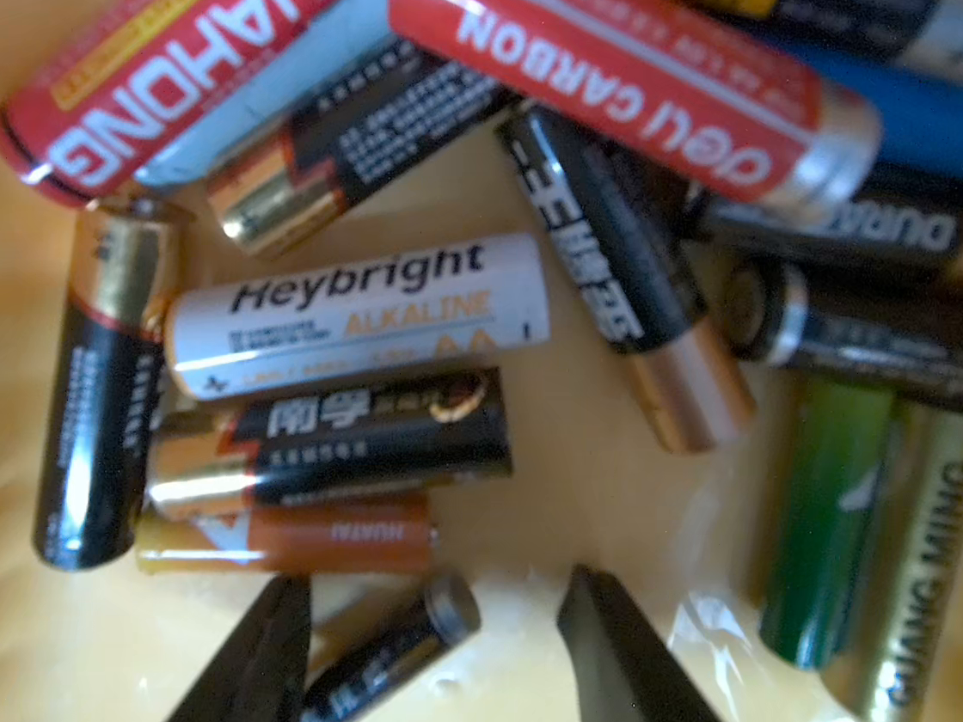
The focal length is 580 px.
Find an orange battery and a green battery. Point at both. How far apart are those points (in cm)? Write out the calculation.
Orange battery: at (358, 535), depth ≈ 8.4 cm
Green battery: at (844, 413), depth ≈ 8.1 cm
Gap across the image ≈ 7.0 cm
Depth gap = 8.4 − 8.1 = 0.3 cm
Straight-line distance = √(gap across the image² + depth gap²) = √(7.0² + 0.3²) = 7.0 cm
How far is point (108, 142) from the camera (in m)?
0.070
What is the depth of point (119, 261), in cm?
7.5
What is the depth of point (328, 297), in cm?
7.4
